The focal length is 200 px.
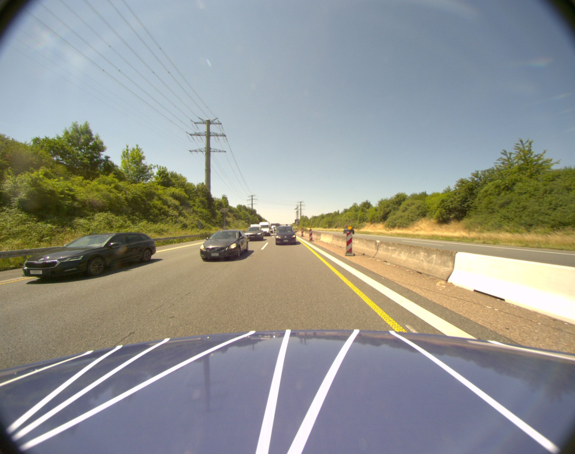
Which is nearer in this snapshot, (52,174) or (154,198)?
(52,174)

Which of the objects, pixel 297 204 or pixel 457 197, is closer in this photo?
pixel 457 197

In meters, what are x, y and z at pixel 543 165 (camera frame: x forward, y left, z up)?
(25.26, -31.93, 7.98)

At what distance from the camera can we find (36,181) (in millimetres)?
14290

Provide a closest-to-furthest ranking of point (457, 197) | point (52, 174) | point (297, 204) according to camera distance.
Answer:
point (52, 174) → point (457, 197) → point (297, 204)

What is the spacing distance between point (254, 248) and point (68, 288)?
10.5m

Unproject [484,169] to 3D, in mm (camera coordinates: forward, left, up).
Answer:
(29864, -28988, 8821)

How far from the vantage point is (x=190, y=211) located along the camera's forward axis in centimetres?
3880

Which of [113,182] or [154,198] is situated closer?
[113,182]

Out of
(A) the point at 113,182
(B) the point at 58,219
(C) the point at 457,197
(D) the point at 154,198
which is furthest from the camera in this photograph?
(C) the point at 457,197

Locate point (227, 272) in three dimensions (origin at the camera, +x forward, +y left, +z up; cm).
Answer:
(758, 231, -161)

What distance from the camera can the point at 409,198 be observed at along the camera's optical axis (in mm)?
50106

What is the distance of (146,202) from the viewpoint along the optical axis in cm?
2731

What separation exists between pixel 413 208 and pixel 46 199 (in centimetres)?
5229

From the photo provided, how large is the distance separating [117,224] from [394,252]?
2397 cm

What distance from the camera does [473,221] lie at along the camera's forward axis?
26985 mm

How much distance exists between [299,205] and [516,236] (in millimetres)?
41963

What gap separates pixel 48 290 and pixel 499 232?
34215mm

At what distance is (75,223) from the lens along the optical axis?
15848 millimetres

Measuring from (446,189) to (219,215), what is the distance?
2048 inches

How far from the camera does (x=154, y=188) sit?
123 feet

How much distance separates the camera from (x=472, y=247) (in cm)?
1706

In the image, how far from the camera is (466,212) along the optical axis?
30974 millimetres
